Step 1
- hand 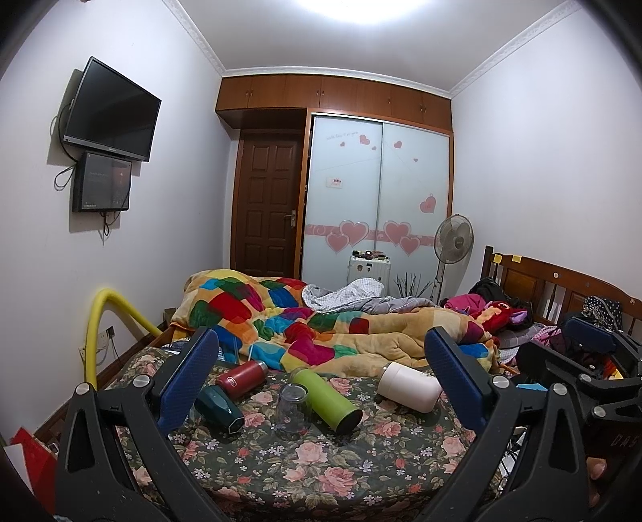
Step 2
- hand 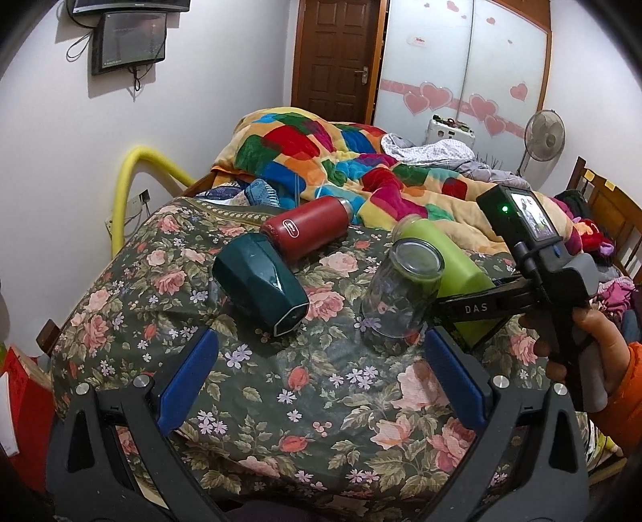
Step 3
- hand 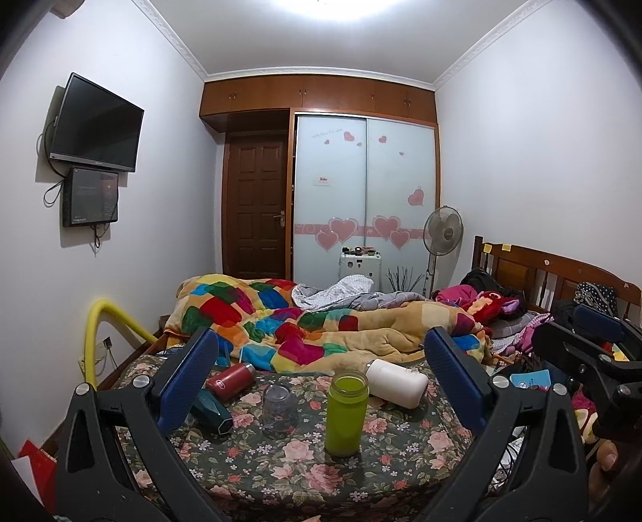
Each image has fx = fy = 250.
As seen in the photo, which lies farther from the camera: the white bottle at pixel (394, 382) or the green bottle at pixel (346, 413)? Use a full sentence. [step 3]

Of the white bottle at pixel (394, 382) and the green bottle at pixel (346, 413), the one sitting further away is the white bottle.

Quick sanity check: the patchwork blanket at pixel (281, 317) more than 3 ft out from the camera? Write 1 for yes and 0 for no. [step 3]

1

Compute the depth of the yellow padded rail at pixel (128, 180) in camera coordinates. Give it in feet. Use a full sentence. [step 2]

The yellow padded rail at pixel (128, 180) is at a depth of 3 ft.

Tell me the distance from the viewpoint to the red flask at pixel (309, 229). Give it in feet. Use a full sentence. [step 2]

From the look of it, the red flask at pixel (309, 229) is 1 ft from the camera.

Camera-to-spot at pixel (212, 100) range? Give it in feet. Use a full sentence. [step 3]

The camera sees the spot at pixel (212, 100) at a depth of 7 ft.

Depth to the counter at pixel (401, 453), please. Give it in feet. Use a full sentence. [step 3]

From the lens, the counter at pixel (401, 453) is about 1 ft away.

